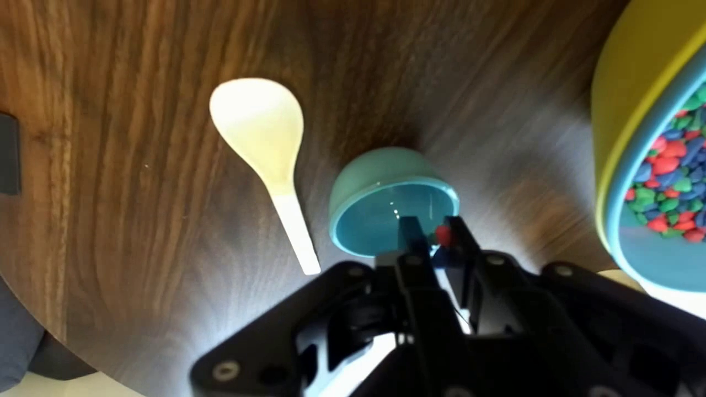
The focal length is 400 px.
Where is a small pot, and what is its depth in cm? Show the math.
Pixel: (380, 166)
Opposite edges: (329, 227), (437, 174)
Apparent size = sqrt((437 - 329)**2 + (227 - 174)**2) = 120 px
True size ~ 5.2 cm
Distance from the camera = focal length * true size / apparent size = 400 * 5.2 / 120 = 17.3 cm
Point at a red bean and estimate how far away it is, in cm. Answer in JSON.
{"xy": [443, 235], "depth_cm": 16.5}
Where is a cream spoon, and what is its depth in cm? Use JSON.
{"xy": [259, 129], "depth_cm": 17.7}
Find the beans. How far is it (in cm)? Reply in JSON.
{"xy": [670, 184], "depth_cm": 17.0}
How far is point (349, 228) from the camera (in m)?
0.198
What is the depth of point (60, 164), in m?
0.190
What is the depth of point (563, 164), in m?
0.221
